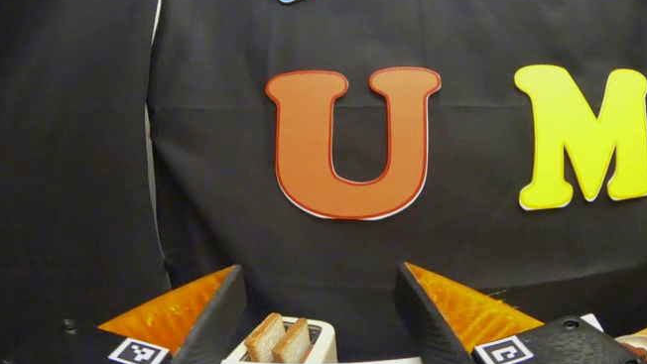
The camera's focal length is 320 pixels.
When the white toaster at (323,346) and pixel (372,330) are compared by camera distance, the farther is pixel (372,330).
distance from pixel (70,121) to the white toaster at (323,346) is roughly 59.8 cm
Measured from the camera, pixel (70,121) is 43.2 cm away.
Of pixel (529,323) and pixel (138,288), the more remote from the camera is pixel (138,288).
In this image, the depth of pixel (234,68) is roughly 56.6 cm.
